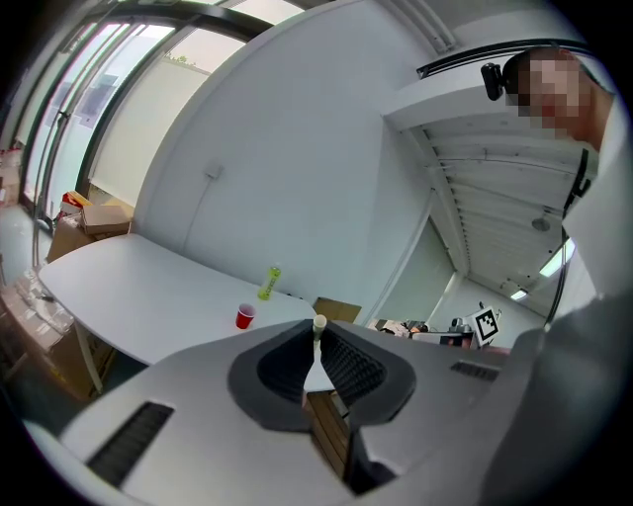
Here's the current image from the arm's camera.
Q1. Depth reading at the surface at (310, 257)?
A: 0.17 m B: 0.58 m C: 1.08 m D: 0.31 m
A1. C

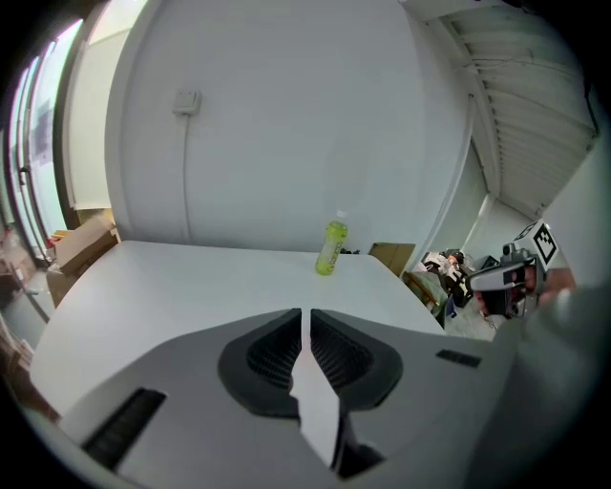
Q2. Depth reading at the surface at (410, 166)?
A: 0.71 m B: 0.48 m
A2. A

